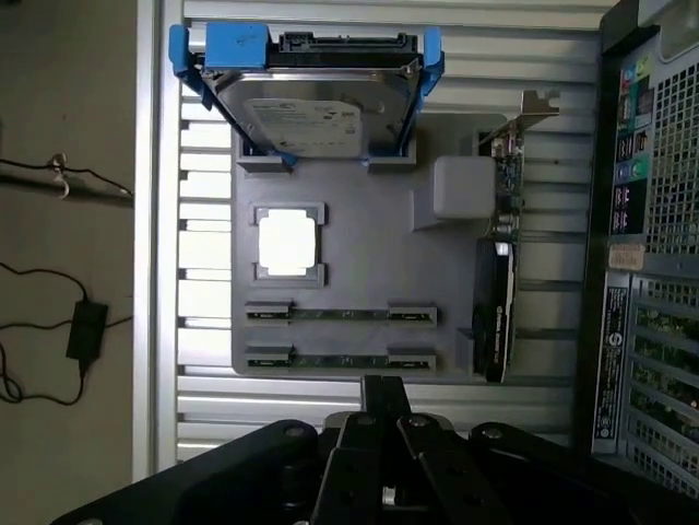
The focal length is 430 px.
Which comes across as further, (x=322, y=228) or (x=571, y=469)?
(x=322, y=228)

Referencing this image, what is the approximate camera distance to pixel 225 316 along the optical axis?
0.350 meters

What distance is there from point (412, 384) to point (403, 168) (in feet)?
0.563

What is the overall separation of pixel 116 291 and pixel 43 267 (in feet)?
0.733

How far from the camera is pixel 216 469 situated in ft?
0.282

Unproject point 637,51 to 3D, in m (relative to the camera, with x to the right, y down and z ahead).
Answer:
(0.202, -0.151, 0.297)

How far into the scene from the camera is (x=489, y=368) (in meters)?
0.273

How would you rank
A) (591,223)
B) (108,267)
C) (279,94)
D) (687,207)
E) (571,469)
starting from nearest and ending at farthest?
(571,469) < (279,94) < (687,207) < (591,223) < (108,267)

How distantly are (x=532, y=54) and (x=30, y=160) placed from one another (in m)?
1.403

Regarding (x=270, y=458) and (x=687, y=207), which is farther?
(x=687, y=207)

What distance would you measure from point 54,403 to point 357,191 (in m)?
1.339

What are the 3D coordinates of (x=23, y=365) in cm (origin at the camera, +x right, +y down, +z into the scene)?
(-94.5, 28.6, 123.6)

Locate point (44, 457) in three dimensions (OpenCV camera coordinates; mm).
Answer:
(-902, 563, 1259)

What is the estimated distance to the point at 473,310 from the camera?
0.314m

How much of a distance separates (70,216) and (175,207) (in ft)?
3.554

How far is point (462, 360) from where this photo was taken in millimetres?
322

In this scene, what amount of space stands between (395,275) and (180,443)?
8.95 inches

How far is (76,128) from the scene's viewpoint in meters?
1.226

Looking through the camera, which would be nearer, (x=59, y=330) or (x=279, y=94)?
(x=279, y=94)

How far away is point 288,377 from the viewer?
0.354 metres

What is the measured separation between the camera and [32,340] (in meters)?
1.230

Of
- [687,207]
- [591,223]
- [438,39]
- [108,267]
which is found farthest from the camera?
[108,267]

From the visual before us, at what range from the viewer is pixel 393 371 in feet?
1.122
